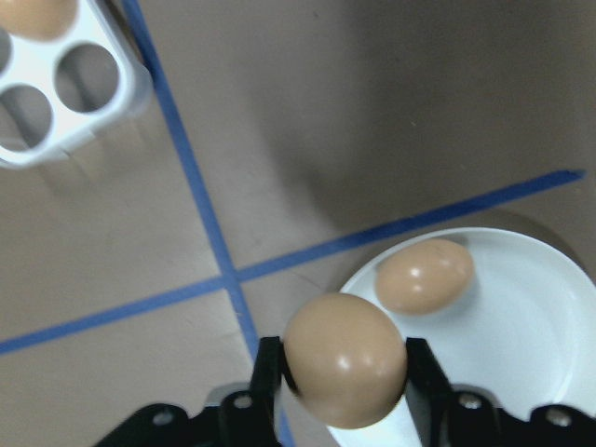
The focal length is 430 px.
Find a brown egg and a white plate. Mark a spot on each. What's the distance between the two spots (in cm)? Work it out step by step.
Brown egg: pixel (345, 359), depth ≈ 13.2 cm
White plate: pixel (531, 335), depth ≈ 27.8 cm
Offset across the image ≈ 13.8 cm
Depth offset = 27.8 − 13.2 = 14.6 cm
Distance = √(offset across the image² + depth offset²) = √(13.8² + 14.6²) = 20.1 cm
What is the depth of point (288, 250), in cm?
28.2
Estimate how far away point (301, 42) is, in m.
0.26
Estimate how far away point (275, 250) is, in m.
0.28
